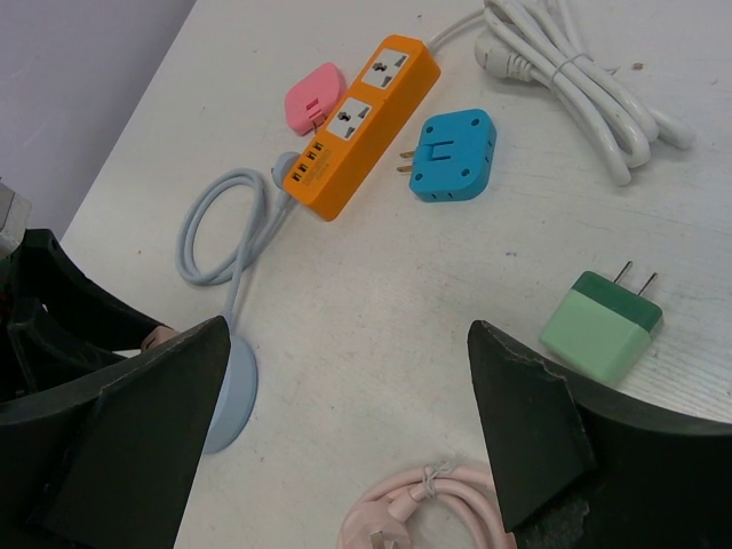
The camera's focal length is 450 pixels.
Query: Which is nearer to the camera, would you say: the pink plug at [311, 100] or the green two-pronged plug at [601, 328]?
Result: The green two-pronged plug
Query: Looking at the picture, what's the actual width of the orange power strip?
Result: 5.5 cm
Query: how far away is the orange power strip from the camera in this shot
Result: 34.8 cm
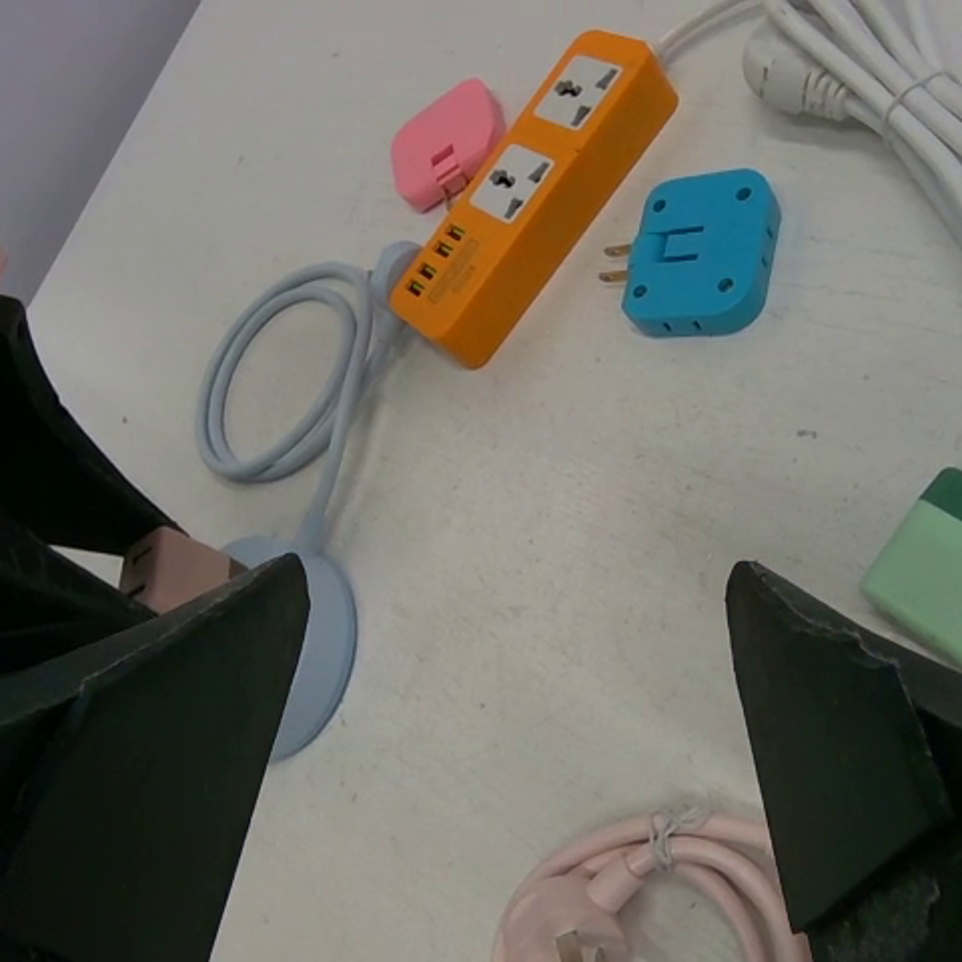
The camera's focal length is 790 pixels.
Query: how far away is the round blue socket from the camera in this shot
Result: 35.3 cm
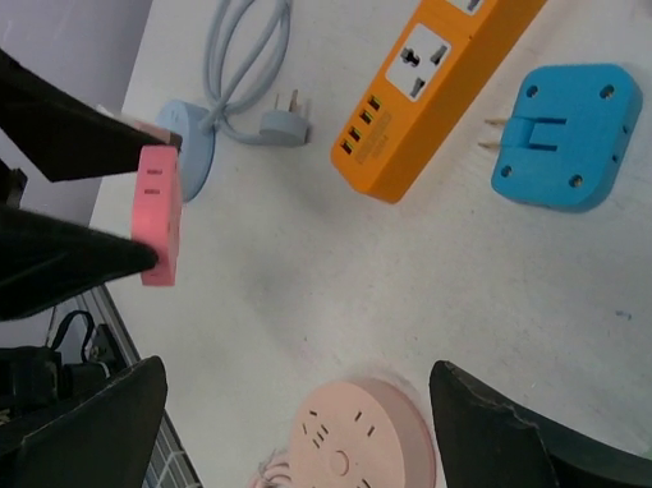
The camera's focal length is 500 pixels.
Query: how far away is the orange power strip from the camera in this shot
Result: 26.3 cm
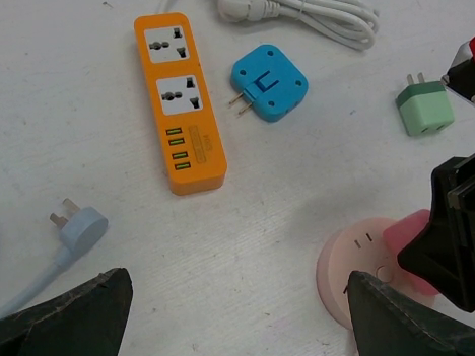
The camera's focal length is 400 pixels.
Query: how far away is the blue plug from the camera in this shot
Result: 37.2 cm
